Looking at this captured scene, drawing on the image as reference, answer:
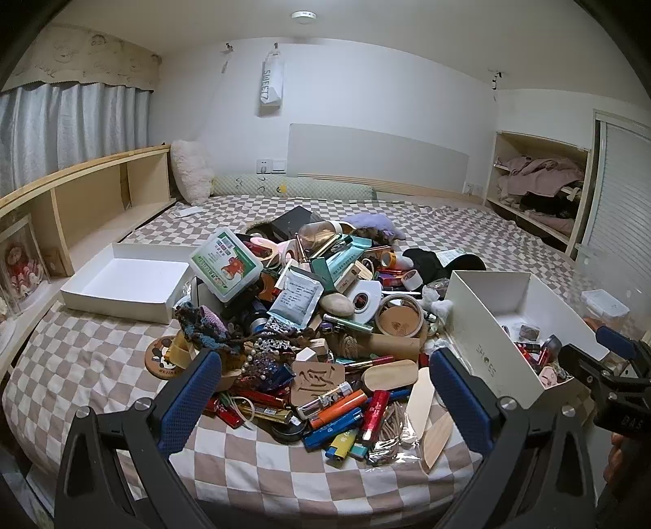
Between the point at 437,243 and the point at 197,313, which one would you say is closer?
the point at 197,313

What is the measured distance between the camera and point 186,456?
209 millimetres

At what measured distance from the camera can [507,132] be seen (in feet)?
3.65

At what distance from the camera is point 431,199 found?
55.58 inches

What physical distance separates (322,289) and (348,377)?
15.0 cm

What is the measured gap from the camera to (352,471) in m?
0.23

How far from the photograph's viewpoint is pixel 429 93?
1.10 meters

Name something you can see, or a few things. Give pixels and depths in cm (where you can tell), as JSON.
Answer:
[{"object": "white shoe box", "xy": [480, 322], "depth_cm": 35.2}, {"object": "green-labelled plastic case", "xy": [226, 265], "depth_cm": 37.0}, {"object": "wooden shelf", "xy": [81, 195]}, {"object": "empty white box lid", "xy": [122, 281], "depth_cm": 48.5}]

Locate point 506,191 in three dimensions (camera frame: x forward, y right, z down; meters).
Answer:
(1.269, 1.228, -0.595)

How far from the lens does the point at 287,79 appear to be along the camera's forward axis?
102.9 cm

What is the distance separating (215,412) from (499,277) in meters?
0.60

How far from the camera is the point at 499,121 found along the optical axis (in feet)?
3.77

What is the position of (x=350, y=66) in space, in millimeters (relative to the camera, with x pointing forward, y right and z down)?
(1012, 155, -1185)

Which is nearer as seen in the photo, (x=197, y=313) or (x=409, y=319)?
(x=197, y=313)

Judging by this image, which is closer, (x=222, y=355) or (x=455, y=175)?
(x=222, y=355)

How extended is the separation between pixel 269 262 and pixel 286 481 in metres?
0.36

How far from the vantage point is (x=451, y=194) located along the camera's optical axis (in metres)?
1.47

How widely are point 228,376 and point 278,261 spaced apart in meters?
0.24
